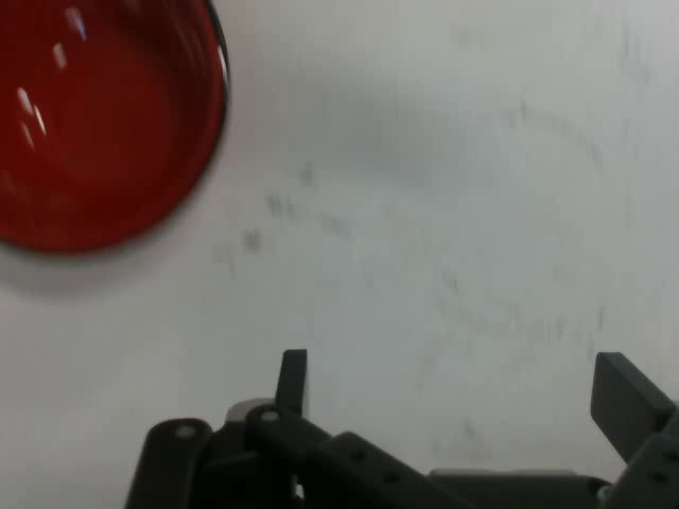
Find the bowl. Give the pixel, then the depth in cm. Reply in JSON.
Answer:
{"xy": [96, 117], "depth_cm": 33.4}

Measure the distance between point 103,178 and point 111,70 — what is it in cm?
5.6

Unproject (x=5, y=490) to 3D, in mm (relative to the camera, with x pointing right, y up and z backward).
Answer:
(-179, -127, -346)

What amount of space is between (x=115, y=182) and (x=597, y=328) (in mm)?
263

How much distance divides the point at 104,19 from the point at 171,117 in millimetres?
56

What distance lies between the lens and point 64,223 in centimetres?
31.8

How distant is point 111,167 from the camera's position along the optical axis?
1.094 ft

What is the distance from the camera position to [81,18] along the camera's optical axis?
0.323m

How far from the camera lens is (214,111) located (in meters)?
0.312

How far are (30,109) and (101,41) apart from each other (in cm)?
5.0

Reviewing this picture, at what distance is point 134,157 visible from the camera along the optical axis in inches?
13.12

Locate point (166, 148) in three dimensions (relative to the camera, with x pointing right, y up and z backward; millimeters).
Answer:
(-90, 54, -332)

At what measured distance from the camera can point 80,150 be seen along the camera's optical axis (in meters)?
0.334

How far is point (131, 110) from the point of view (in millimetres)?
334

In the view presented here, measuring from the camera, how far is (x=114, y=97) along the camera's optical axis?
33.4 centimetres
